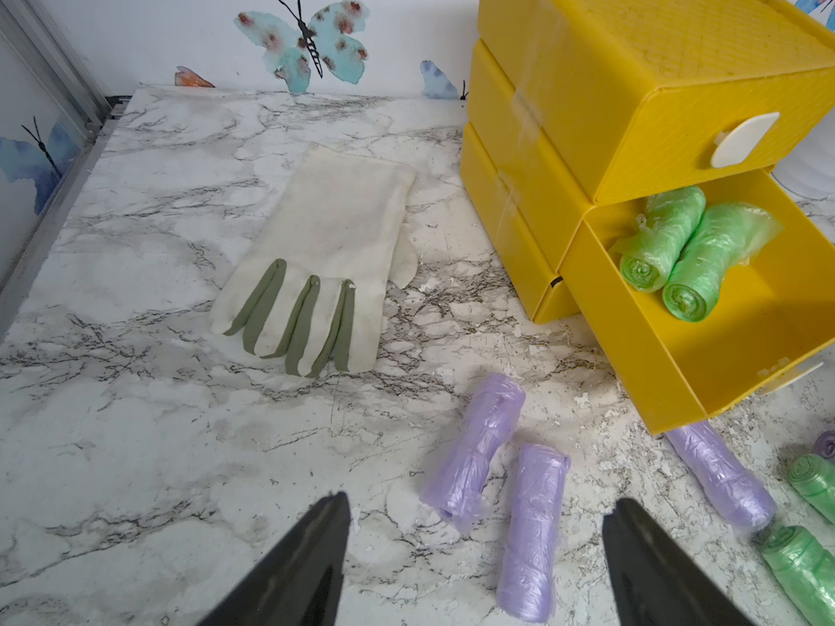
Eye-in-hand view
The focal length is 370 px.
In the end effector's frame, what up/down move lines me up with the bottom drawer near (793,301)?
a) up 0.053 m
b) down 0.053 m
b
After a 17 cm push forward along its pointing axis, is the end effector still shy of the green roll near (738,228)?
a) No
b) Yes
b
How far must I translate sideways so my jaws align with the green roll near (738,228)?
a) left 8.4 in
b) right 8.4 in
b
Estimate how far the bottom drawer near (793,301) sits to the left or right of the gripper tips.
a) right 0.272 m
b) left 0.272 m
a
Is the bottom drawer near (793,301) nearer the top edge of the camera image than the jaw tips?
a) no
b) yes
b
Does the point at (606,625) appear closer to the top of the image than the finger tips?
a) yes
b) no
b
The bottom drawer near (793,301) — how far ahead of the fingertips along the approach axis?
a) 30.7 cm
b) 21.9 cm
b
